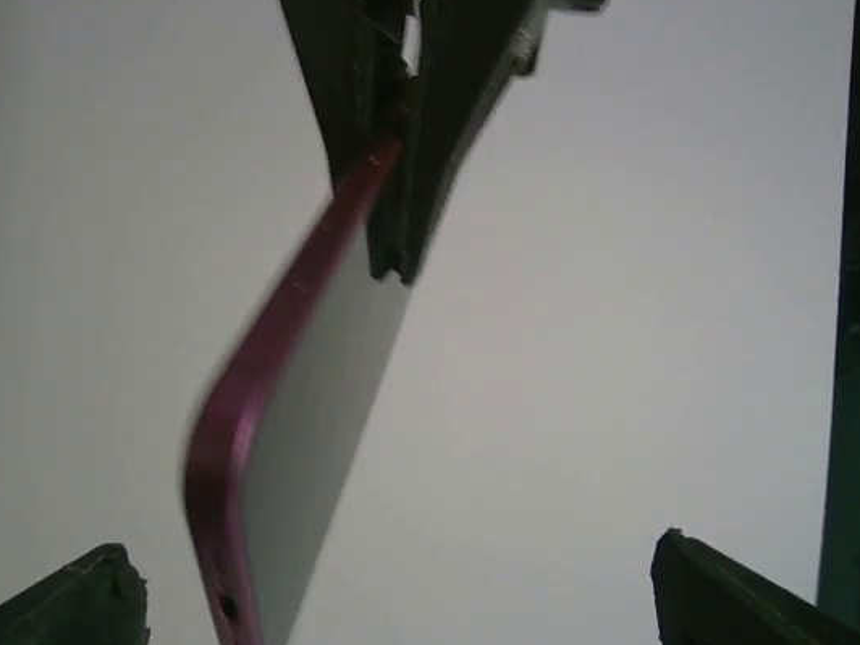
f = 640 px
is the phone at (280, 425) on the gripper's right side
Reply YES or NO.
NO
